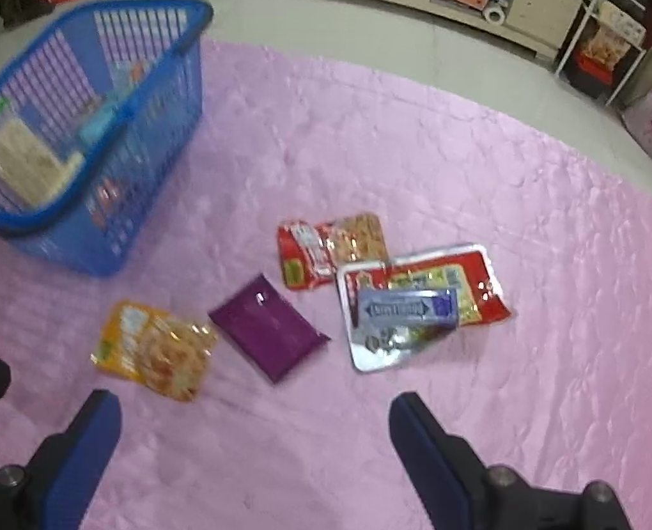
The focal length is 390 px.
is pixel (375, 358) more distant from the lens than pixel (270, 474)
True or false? True.
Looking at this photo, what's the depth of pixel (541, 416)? Approx. 280 mm.
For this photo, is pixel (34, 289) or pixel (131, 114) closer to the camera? Pixel (131, 114).
